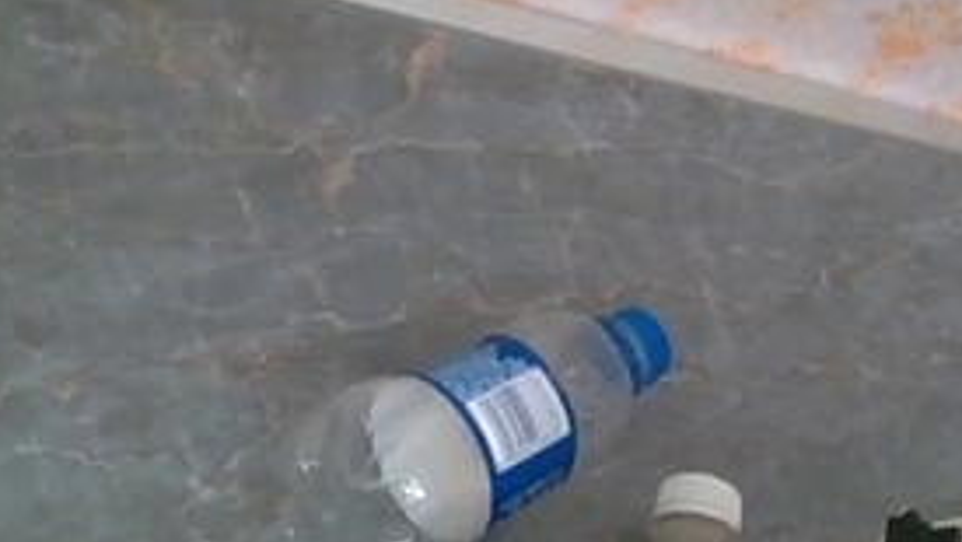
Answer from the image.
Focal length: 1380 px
If this image were shown on a transparent display and viewed from its back, is the bottle at (425, 459) to the left or right of the blue cap at (641, 340)? -> right
Which would be the incorrect pick if the instruction was 'take the one on the right in this view', the bottle at (425, 459) or the white cap at (690, 494)? -> the bottle
If the white cap at (690, 494) were pushed to the left in the image, would it end up nearer the photo's centre? -> yes
